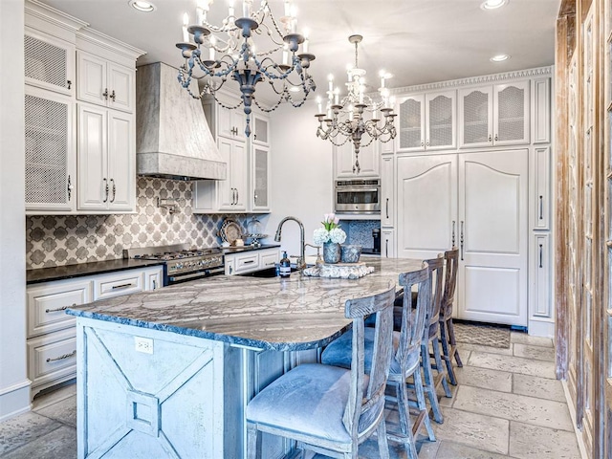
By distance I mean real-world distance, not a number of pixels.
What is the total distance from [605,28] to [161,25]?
299 cm

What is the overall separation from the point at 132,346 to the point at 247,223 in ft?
13.9

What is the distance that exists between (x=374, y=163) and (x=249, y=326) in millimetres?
3970

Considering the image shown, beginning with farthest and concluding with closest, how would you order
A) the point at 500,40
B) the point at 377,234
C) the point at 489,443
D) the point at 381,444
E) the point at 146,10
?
the point at 377,234, the point at 500,40, the point at 146,10, the point at 489,443, the point at 381,444

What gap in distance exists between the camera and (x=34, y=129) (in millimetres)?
3037

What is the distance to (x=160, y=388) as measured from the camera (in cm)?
172

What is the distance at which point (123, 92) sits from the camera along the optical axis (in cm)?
375

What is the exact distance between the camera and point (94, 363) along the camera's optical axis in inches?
74.5

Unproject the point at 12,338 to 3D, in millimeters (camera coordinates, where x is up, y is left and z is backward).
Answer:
(-685, 1850, -2660)

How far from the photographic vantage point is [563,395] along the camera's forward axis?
116 inches

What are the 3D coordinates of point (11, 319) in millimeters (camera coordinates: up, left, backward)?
(-568, 1848, -2648)

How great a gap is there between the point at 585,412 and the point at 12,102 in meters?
3.80

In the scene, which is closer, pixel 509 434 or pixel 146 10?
pixel 509 434

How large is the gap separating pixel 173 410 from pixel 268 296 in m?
0.68

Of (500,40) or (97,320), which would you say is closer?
(97,320)

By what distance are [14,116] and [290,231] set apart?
365cm

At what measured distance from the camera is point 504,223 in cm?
461

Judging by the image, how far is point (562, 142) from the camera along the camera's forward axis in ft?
10.5

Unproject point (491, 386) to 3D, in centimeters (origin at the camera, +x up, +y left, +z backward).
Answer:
(-116, -136, -311)

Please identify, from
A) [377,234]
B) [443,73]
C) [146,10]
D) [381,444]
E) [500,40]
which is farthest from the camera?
[377,234]

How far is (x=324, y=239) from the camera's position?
296cm

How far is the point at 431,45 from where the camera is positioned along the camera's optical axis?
377 centimetres
